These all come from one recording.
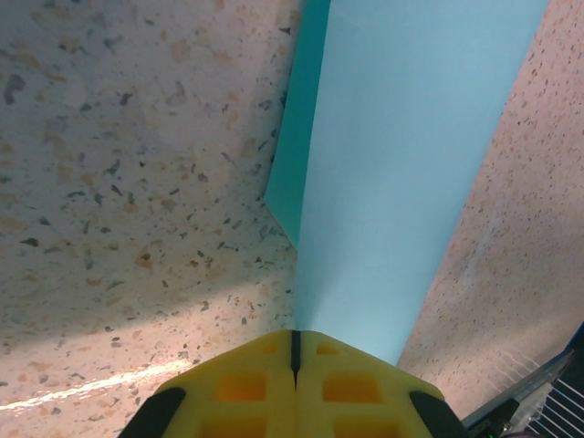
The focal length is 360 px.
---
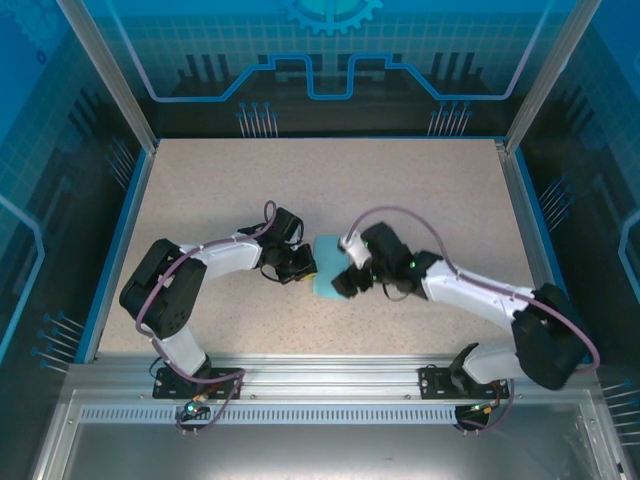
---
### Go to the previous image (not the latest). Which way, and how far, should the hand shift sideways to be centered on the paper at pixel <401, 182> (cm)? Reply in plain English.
About 3.5 centimetres right, I think.

